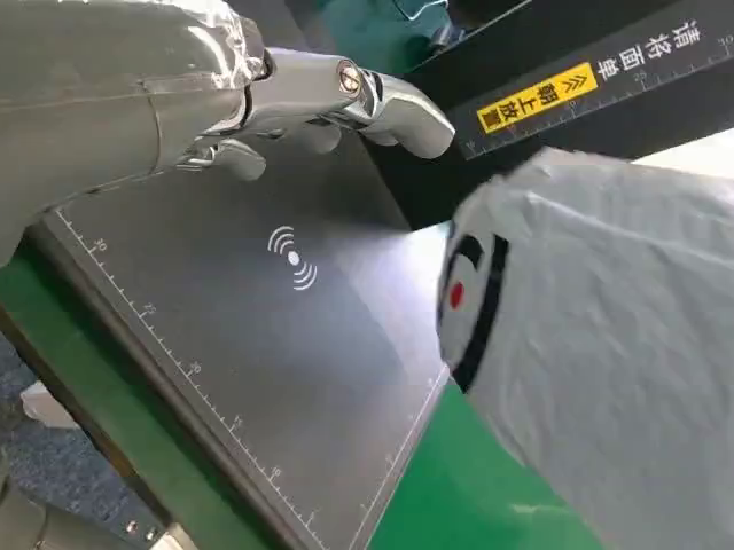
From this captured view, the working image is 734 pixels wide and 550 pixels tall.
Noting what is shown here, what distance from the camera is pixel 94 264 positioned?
281 mm

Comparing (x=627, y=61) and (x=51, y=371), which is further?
(x=627, y=61)

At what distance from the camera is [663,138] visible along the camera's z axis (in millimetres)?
416

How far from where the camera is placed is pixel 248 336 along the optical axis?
1.155ft

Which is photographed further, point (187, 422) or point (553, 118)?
point (553, 118)

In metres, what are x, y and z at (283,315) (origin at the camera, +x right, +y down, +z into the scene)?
(-0.066, 0.032, 0.382)

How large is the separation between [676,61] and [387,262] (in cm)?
28.5

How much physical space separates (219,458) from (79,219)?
0.176 metres

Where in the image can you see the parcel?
[638,345]

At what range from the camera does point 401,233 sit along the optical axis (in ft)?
1.759

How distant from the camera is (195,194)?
0.348 metres

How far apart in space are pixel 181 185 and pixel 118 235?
0.211 ft

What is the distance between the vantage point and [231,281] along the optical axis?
35.2 cm

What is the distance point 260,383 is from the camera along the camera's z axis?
350 mm

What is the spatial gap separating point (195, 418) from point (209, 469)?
1.62 inches

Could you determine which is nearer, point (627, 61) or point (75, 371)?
point (75, 371)

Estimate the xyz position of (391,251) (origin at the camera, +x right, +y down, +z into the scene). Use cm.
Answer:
(2.4, -2.4, 51.3)

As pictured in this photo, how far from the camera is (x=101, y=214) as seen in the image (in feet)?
0.956
